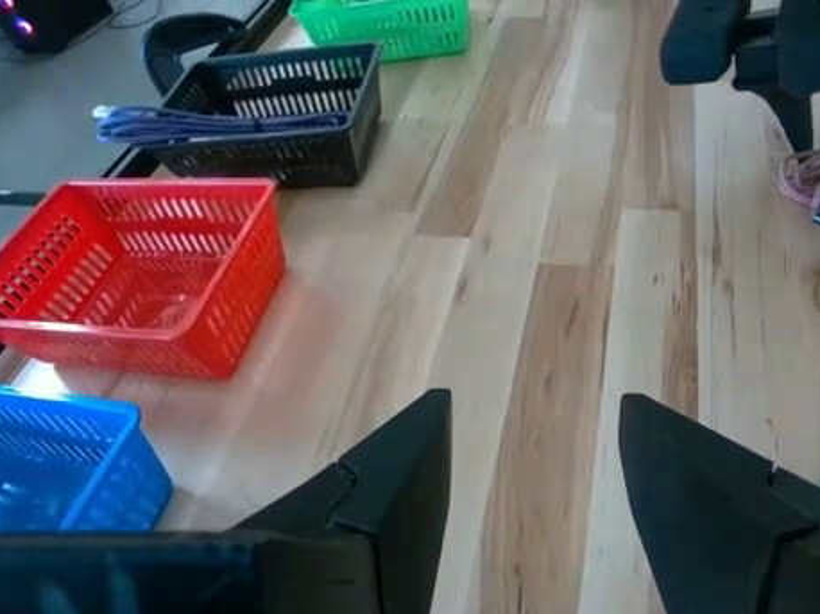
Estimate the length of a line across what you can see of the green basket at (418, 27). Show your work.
Real span ≈ 13.7 cm
Edge pixels: (305, 30), (468, 30)
Apparent span = 468 − 305 = 163 px
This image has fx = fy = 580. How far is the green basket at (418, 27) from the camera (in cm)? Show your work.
Depth = focal length × real span ÷ apparent span = 580 × 13.7 ÷ 163 = 48.7 cm
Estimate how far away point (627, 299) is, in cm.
31.3
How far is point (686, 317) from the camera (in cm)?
30.0
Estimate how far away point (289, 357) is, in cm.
32.0
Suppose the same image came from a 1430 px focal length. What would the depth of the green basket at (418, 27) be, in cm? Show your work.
Depth = focal length × real span ÷ apparent span = 1430 × 13.7 ÷ 163 = 120.2 cm
